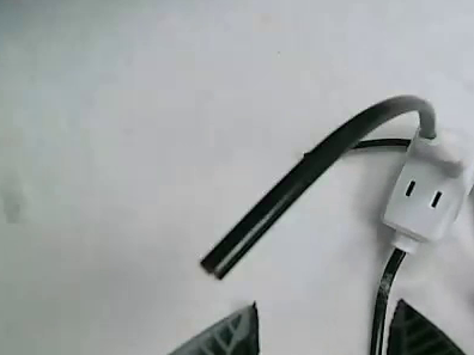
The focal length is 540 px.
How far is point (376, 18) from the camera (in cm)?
26.3
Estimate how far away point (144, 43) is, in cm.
28.2
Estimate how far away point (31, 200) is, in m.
0.284
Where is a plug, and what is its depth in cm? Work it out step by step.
Location: (436, 181)
Endpoints: (408, 251), (453, 134)
Apparent size = √((453 − 408)² + (251 − 134)²) = 125 px
True size ≈ 5.3 cm
Distance from the camera = focal length × true size / apparent size = 540 × 5.3 / 125 = 22.9 cm
